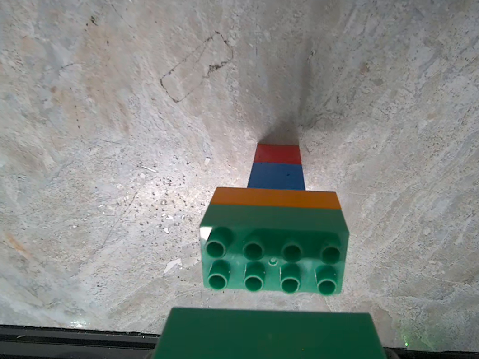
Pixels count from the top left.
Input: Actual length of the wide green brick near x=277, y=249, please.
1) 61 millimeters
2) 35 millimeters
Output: 1) 61 millimeters
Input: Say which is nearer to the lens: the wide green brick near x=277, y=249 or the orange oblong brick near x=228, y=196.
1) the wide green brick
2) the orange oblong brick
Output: 1) the wide green brick
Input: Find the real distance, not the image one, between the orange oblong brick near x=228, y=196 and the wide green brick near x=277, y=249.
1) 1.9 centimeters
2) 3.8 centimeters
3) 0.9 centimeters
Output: 2) 3.8 centimeters
